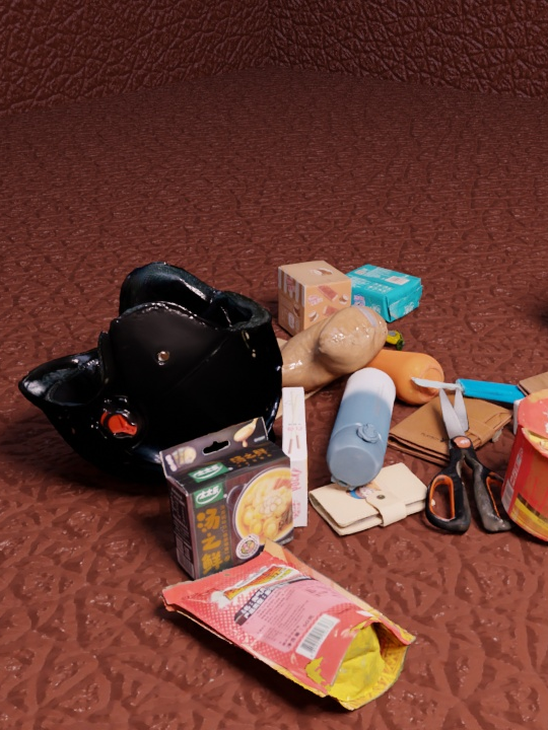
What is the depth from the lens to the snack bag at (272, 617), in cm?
81.0
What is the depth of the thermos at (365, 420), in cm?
106.3
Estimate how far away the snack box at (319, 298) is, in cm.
137.7
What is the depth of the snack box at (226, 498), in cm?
90.4
